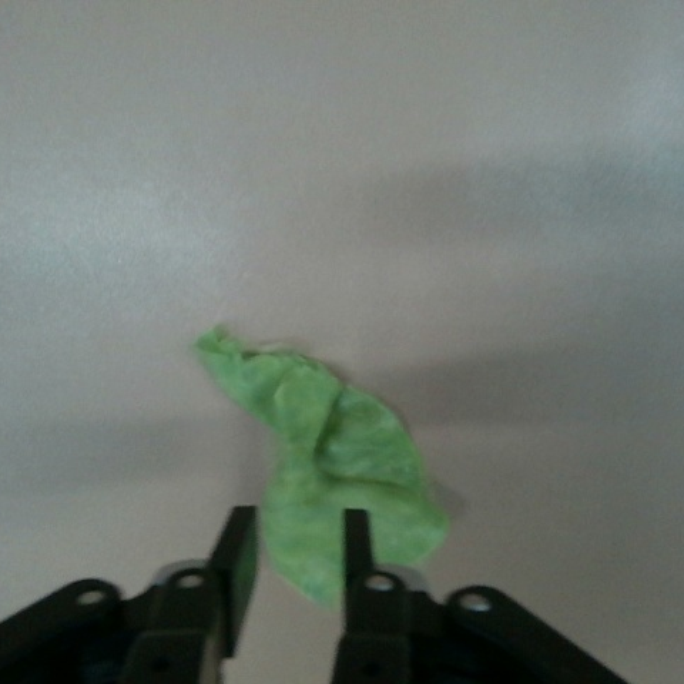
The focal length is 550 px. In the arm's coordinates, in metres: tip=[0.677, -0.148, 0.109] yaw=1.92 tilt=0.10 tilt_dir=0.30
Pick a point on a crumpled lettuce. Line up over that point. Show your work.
Crumpled lettuce: pixel (332, 442)
Going straight down, the gripper lands at: (313, 436)
Offset right in the image ~ 0.009 m
Offset up in the image ~ -0.003 m
Image right, in the arm's axes = (cos(yaw), sin(yaw)) = (cos(1.92), sin(1.92)) = (-0.342, 0.940)
Image up, in the arm's axes = (-sin(yaw), cos(yaw)) = (-0.940, -0.342)
Move = offset right * image right + offset up * image up = 0.009 * (-0.342, 0.940) + (-0.003) * (-0.940, -0.342) = (0.000, 0.009) m
Goal = tip + move = (0.677, -0.148) + (0.000, 0.009) = (0.677, -0.139) m
Length of the move = sqrt(0.000**2 + 0.009**2) = 0.009 m
Already lined up (within 0.02 m)? 0.009 < 0.02, so yes
